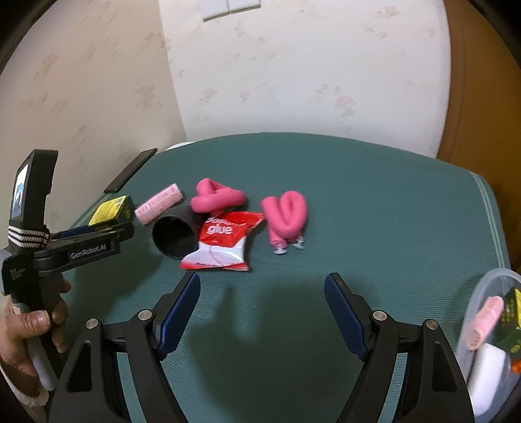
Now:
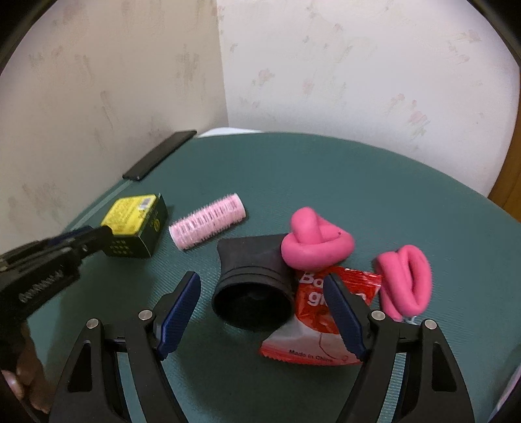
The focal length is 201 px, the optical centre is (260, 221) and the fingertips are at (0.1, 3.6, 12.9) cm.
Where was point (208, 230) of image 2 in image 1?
[158, 208]
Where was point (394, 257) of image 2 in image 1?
[271, 199]
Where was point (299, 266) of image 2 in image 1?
[199, 210]
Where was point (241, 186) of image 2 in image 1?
[184, 180]
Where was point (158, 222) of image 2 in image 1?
[128, 212]
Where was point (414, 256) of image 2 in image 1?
[291, 197]
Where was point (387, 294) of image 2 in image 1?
[269, 225]
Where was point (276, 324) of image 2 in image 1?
[190, 251]
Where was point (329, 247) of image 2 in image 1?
[217, 196]
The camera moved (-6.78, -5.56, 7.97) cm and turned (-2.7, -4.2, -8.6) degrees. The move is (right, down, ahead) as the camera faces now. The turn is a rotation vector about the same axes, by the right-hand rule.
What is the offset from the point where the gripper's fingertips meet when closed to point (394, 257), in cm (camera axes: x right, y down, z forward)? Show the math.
Match in image 1: (271, 199)
Lens distortion: too large to triangulate
Depth by eye ≈ 11.9 cm
Right of the camera ≈ 9.6 cm
Down from the camera ≈ 2.6 cm
Offset = (right, down, depth) - fingertips = (9.6, 2.6, 11.9) - (0.1, 3.6, 12.9) = (9.5, -1.0, -1.0) cm
Between the fingers? no
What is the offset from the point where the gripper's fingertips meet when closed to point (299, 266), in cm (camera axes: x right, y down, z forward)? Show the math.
Match in image 1: (199, 210)
Lens distortion: small
With the camera's turn undone = (199, 210) rotated by (2.7, 4.2, 8.6) degrees = (217, 193)
Disparity in x = 217 - 299 = -82 px
Pixels from centre = 217 - 260 = -43 px
Depth = (focal length * move right - pixels from centre * move ahead) / disparity = (201 * (-6.78) - (-43) * 7.97) / (-82) = (-1362.78 - (-342.71)) / (-82) = -1020.07 / (-82) = 12.4 cm
Right of the camera ≈ 2.5 cm
Down from the camera ≈ 2.9 cm
Offset = (right, down, depth) - fingertips = (2.5, 2.9, 12.4) - (0.1, 3.6, 12.9) = (2.4, -0.7, -0.5) cm
Between the fingers? maybe
